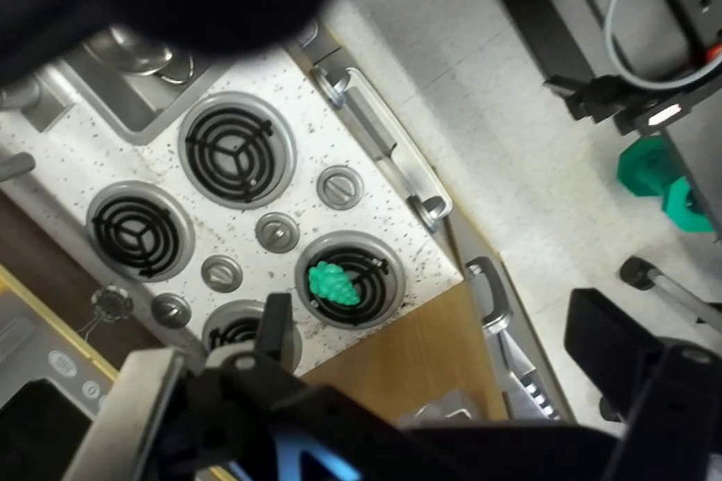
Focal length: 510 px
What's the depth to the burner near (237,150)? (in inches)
22.2 in

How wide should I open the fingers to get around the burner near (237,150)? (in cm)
12.9 cm

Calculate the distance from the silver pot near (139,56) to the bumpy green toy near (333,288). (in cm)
32.7 cm

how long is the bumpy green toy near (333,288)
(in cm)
5.8 cm

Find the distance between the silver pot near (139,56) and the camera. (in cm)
54.7 cm

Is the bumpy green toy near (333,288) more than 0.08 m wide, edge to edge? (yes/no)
no

